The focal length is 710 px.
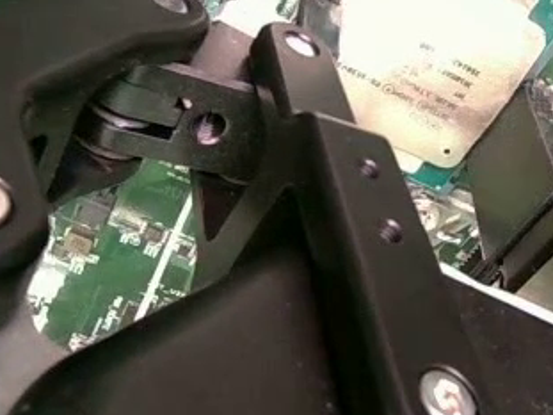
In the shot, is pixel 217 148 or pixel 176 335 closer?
pixel 176 335

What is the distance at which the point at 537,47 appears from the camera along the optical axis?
0.136 metres

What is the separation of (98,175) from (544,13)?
0.295 ft

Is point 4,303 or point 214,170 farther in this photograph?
point 214,170

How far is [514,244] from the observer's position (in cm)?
13.0

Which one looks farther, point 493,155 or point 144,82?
point 493,155

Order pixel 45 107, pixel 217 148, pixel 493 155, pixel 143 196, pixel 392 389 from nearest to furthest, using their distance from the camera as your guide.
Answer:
pixel 392 389, pixel 45 107, pixel 217 148, pixel 493 155, pixel 143 196

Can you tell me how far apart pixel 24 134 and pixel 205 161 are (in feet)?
0.134

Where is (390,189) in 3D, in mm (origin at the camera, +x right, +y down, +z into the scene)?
(14, -2, 88)

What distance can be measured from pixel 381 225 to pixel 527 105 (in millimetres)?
72

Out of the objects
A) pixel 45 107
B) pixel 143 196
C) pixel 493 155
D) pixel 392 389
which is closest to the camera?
pixel 392 389

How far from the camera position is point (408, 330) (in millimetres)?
70

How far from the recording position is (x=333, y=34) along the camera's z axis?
136mm

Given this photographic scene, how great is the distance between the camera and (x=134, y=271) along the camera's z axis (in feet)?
0.666

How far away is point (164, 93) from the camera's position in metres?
0.108

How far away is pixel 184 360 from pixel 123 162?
56mm

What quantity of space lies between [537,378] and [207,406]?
43 mm

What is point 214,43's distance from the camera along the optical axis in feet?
0.393

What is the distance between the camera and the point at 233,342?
70 mm

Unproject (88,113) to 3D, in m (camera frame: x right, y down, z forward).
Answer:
(-0.027, -0.014, 0.107)

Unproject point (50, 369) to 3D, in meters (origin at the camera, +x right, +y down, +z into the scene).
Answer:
(-0.020, 0.014, 0.066)

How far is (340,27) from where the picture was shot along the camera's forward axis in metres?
0.140

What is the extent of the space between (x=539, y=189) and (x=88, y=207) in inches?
4.54
